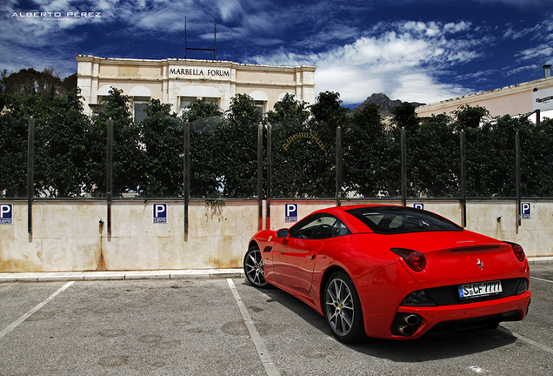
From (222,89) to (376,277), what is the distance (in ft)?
90.9

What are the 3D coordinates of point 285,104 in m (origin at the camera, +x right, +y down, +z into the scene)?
(0.37, -3.41, 15.63)

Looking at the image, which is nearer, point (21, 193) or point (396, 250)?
point (396, 250)

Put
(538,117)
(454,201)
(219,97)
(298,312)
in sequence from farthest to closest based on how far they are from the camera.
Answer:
(219,97) → (538,117) → (454,201) → (298,312)

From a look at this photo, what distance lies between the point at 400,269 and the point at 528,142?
9959 mm

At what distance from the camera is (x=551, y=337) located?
4230mm

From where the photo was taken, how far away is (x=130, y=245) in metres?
8.40

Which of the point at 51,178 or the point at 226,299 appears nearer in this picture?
the point at 226,299

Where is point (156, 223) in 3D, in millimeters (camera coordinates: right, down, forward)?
(-2678, 783, 8547)

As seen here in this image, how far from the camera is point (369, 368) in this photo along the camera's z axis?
3.45m

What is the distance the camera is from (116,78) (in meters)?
28.7

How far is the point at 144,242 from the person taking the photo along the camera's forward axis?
27.7 ft

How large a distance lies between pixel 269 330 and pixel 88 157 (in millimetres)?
6462

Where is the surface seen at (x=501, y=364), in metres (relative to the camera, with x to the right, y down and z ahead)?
(2.05, 1.60, 3.50)

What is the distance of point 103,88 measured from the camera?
92.9 feet

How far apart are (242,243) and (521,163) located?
8.32m

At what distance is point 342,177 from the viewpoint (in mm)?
9727

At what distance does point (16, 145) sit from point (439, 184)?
10.4 m

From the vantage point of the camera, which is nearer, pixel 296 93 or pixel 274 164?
pixel 274 164

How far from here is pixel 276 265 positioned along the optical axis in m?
5.71

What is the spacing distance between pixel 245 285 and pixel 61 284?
11.5 feet

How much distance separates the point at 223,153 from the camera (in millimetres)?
9336

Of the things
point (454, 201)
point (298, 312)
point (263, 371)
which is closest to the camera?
point (263, 371)
